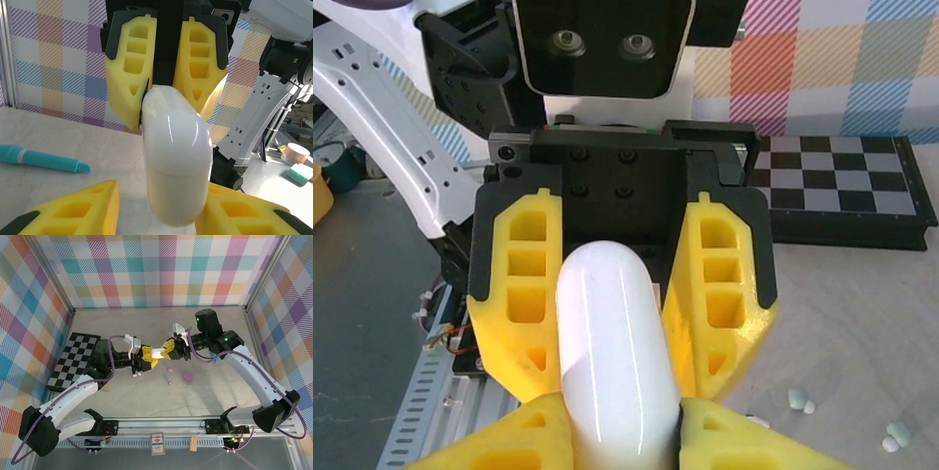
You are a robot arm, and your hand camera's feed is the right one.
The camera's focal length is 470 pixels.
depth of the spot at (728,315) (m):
0.135
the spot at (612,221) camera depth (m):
0.177
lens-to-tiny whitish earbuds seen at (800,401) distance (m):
0.425
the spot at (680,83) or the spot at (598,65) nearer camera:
spot at (598,65)
